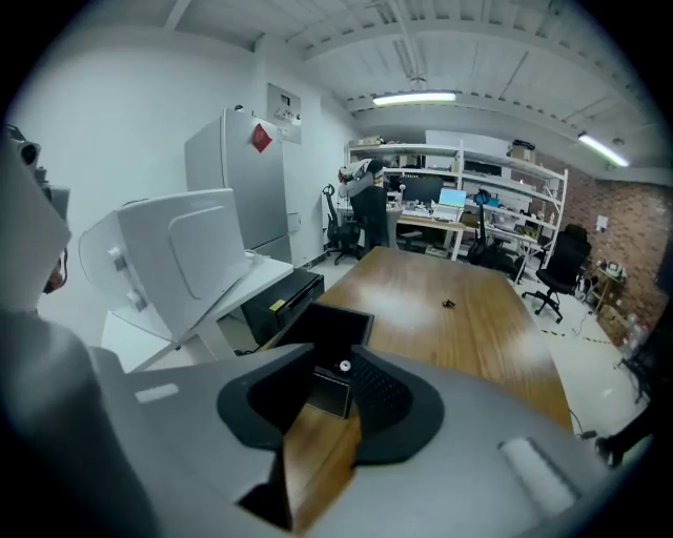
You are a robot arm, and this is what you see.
What depth does the camera see the holder seen at x=328, y=331 at? Answer in m.
0.22
How far is the spot at pixel x=447, y=142 from me, looking through this camera? Answer in m.
2.68
In three-dimensional space, how far apart are the spot at pixel x=430, y=294 and the holder seen at x=328, y=331? Answer in m.
0.34
Quick one: the spot at pixel x=351, y=250 or the spot at pixel x=248, y=318, which is farther out from the camera?
spot at pixel x=351, y=250
the spot at pixel x=299, y=224 or the spot at pixel x=430, y=294 nearer to camera
spot at pixel x=430, y=294
How much distance separates the camera from the spot at pixel x=429, y=230? Answer in m.
2.57
Is the spot at pixel x=216, y=283 less than 0.51 meters out from the lens? Write 1 for yes and 0 for no.
1
What's the 3D distance the spot at pixel x=216, y=283 to the spot at pixel x=351, y=250? Answer in m.
2.23
